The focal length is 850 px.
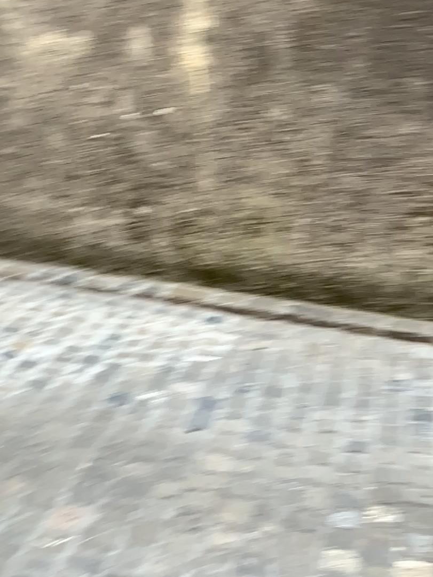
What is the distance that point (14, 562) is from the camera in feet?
6.79

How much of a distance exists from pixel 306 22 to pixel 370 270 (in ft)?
3.36

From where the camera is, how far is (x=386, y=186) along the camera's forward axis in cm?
339

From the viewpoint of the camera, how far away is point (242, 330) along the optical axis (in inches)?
134

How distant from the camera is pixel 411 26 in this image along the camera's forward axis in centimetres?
322

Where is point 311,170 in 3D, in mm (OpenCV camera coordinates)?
(387, -485, 3491)

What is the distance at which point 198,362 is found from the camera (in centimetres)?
312

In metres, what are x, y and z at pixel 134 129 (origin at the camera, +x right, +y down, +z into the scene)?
(-0.36, -0.69, 3.74)

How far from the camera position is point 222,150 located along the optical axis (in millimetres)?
3613

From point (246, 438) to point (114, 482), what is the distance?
45cm

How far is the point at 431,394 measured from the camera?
2894mm

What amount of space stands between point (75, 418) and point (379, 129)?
5.35 ft

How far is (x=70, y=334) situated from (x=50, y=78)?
1.23 m

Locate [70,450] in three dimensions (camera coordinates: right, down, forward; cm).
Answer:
(-44, 48, 255)

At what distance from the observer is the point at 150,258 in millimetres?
3870

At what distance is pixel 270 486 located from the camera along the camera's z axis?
2377 mm
